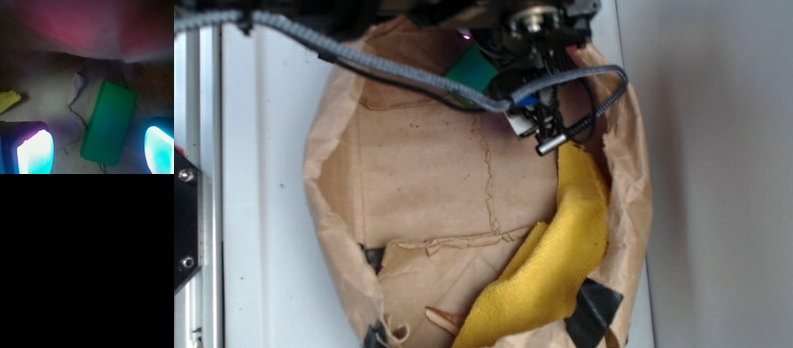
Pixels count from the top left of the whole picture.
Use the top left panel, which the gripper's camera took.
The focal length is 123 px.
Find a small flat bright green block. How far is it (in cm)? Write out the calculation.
Location: (109, 124)
Endpoints: (97, 162), (120, 86)
Apparent span = sqrt((120 - 97)^2 + (162 - 86)^2) = 79 px
True span ≈ 6.2 cm
Depth = focal length * true span / apparent span = 123 * 6.2 / 79 = 9.7 cm
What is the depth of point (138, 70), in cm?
11.6
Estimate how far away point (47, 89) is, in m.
0.109
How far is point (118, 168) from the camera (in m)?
0.108
